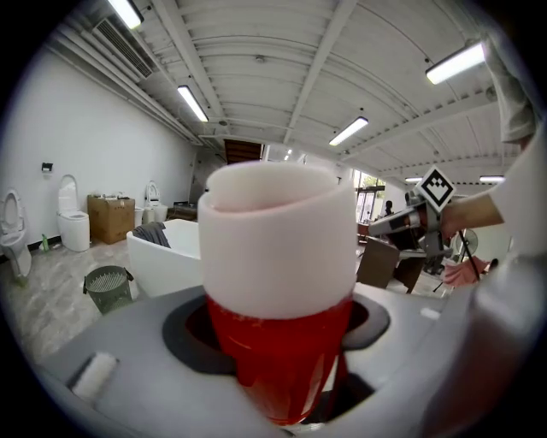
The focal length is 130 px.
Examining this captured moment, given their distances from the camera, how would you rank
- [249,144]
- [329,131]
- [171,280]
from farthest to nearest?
[249,144], [329,131], [171,280]

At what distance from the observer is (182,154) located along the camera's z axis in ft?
11.339

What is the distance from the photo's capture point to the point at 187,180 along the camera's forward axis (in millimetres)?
4183

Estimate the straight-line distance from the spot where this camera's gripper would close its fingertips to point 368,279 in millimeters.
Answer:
1623

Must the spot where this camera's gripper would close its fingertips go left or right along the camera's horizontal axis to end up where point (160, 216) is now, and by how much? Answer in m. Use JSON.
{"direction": "left", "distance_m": 2.743}

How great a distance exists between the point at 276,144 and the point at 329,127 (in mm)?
1596

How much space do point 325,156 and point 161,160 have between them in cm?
477.9

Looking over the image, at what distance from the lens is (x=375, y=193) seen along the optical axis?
16.753ft

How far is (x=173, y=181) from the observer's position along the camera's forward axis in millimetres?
3336

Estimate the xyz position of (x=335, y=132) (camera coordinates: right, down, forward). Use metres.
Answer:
(1.452, -2.051, 2.628)

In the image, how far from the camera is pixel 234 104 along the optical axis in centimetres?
220.2

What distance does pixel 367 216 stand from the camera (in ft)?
17.437

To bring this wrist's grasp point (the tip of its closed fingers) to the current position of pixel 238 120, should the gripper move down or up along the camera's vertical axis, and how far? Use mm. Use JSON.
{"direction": "up", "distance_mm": 2245}

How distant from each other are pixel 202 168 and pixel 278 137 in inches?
129.18

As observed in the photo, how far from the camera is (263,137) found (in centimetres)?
342.7

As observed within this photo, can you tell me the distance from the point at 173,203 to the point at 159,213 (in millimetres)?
1391

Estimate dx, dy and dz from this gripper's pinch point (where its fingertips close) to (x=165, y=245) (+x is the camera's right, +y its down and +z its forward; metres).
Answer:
(-1.029, 0.220, 0.851)

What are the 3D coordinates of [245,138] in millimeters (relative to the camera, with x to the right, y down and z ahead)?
(-880, -2311, 3393)

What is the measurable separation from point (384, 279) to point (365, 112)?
2.651m

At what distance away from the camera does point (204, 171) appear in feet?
15.467

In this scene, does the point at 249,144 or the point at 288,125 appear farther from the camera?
the point at 249,144

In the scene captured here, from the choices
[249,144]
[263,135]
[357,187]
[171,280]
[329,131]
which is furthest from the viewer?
[357,187]

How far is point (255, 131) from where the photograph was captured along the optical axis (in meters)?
3.364

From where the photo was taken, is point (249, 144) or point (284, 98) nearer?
point (284, 98)

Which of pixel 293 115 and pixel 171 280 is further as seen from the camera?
pixel 293 115

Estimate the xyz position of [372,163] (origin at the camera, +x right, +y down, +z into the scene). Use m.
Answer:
(3.326, -1.819, 3.635)

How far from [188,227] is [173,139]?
11.340 feet
